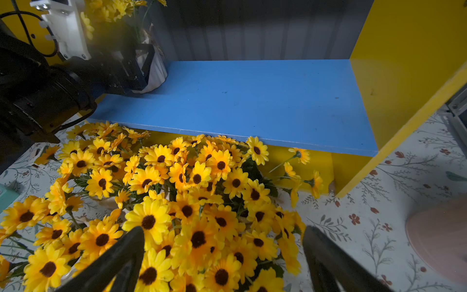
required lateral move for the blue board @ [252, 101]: right
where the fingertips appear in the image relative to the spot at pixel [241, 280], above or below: above
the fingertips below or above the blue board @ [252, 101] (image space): below
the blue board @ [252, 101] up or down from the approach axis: up
